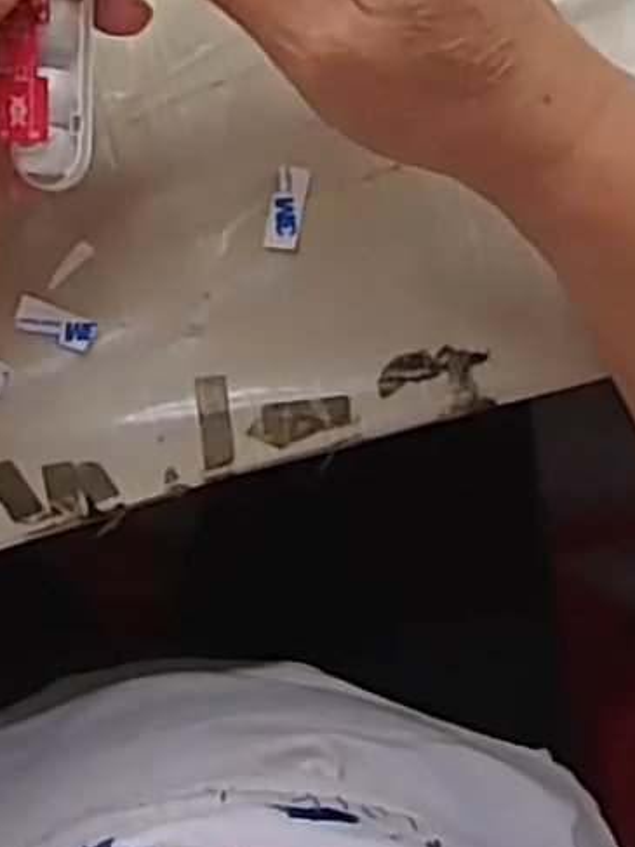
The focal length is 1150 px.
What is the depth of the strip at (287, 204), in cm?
36.6
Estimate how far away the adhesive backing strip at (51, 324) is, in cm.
36.2
